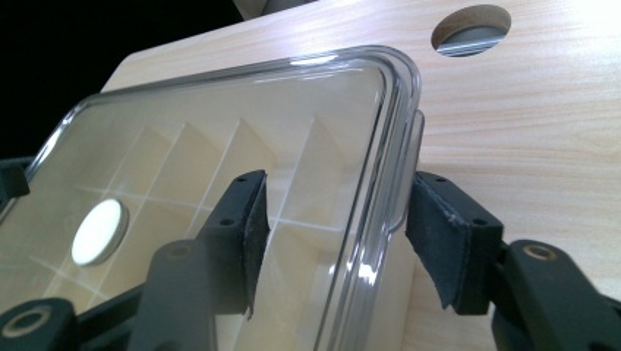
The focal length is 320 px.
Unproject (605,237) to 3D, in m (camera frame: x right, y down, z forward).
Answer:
(0.124, 0.026, 0.133)

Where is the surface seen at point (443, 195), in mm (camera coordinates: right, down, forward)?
(34, 5, 80)

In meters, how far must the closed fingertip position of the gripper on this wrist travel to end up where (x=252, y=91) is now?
0.086

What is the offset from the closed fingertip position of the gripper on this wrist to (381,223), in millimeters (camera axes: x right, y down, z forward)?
(10, 6, -29)

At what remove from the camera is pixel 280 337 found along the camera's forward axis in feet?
0.511

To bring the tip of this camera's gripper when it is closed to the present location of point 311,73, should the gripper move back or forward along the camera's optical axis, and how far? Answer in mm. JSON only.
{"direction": "forward", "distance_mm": 23}

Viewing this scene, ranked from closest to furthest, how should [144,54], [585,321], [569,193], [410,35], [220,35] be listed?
1. [585,321]
2. [569,193]
3. [410,35]
4. [220,35]
5. [144,54]

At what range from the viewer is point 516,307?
61 millimetres

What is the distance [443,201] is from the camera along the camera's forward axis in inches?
3.06

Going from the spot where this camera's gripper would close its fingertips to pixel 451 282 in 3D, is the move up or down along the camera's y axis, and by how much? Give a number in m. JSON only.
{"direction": "down", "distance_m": 0.019}

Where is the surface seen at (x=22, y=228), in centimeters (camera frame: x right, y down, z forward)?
(-21.9, 4.1, 24.1)

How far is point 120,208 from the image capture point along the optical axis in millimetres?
166

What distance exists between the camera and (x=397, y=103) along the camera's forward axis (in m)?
0.095

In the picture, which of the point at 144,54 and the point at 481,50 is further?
the point at 144,54

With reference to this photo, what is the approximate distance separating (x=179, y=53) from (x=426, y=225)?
0.453 metres

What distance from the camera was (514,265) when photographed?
0.200ft

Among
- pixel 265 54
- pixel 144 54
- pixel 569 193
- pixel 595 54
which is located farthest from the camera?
pixel 144 54

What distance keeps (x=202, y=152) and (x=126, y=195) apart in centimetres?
5.9

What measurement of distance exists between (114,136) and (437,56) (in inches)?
9.98

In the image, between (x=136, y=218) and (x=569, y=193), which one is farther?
(x=136, y=218)

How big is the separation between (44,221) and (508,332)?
0.305 meters

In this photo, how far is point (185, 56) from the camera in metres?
0.427

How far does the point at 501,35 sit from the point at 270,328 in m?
0.233

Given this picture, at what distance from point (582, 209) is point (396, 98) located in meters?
0.113

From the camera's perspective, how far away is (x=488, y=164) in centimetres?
17.0

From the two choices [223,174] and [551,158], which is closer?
[551,158]

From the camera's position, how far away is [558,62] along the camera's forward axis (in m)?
0.179
